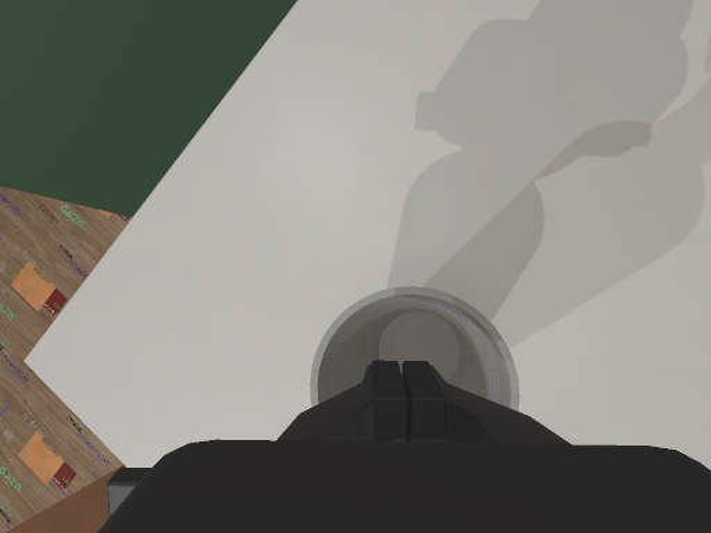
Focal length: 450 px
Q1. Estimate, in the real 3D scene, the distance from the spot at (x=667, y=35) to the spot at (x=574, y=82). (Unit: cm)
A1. 5.8 centimeters

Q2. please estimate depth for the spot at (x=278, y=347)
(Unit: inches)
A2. 11.6 inches

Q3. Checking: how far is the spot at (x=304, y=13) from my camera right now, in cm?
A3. 30.4 centimeters

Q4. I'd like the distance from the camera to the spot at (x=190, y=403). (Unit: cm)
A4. 30.3 centimeters

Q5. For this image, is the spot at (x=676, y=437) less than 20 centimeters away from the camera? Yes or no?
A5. no

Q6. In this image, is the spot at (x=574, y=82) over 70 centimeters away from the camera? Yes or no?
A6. no

